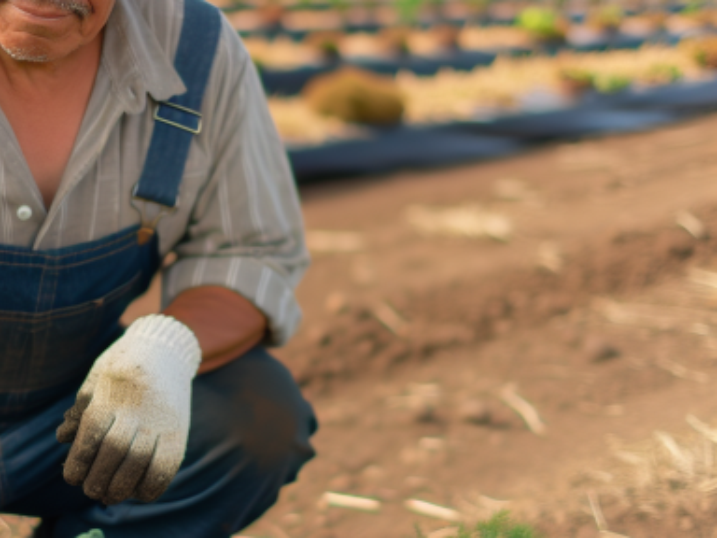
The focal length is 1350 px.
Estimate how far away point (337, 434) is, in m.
1.94
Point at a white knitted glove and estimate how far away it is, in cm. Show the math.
Position in the image: (133, 413)
Endpoints: (99, 497), (170, 318)
Size in pixels = sqrt((170 - 99)^2 + (497 - 318)^2) = 193 px
Actual size: about 18.7 cm
Depth = focal length * actual size / size in pixels = 1350 * 18.7 / 193 = 130.8 cm
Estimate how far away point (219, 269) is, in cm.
146.5
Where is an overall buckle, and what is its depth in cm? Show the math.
Position in the image: (146, 219)
Endpoints: (139, 184), (148, 241)
Size in pixels = sqrt((148 - 139)^2 + (241 - 184)^2) = 58 px
Actual size: about 6.2 cm
Depth = focal length * actual size / size in pixels = 1350 * 6.2 / 58 = 144.3 cm
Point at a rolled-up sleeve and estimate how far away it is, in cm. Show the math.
Position in the image: (245, 202)
Endpoints: (226, 27), (271, 344)
Size in pixels = sqrt((271 - 226)^2 + (344 - 27)^2) = 320 px
Actual size: about 35.1 cm
Depth = focal length * actual size / size in pixels = 1350 * 35.1 / 320 = 148.1 cm
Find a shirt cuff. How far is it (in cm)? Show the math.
Position in the image: (243, 284)
Endpoints: (172, 264), (301, 311)
Size in pixels = sqrt((301 - 172)^2 + (311 - 264)^2) = 137 px
Actual size: about 15.0 cm
Depth = focal length * actual size / size in pixels = 1350 * 15.0 / 137 = 147.8 cm
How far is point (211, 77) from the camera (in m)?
1.44
